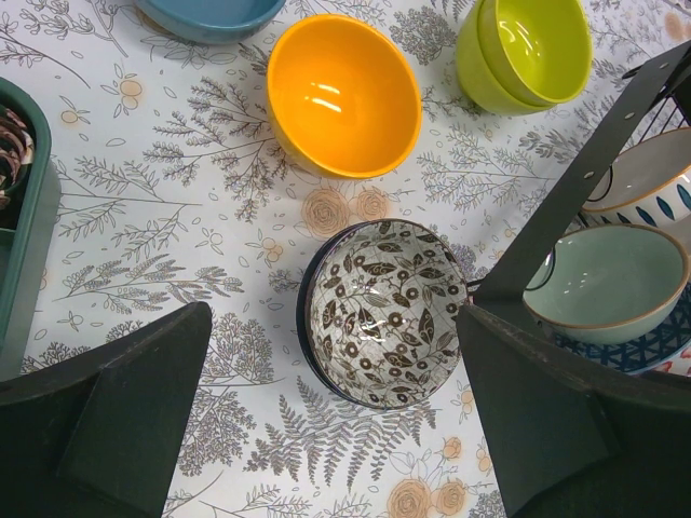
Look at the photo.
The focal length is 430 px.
how far to the orange bowl at (343, 92) from the fingertips
Measure in cm.

About 21.8 centimetres.

The gripper needs to line up with the blue-white bowl at (207, 26); what side-to-side move does that take in cm?

It comes to 8.0 centimetres to the left.

Do I correct left or right to get aligned with the black-and-white patterned bowl at (382, 297)?

The answer is right.

how much further does the gripper need to advance to be level with the blue-white bowl at (207, 26)
Measure in cm.

Roughly 19.7 centimetres ahead of the tips.

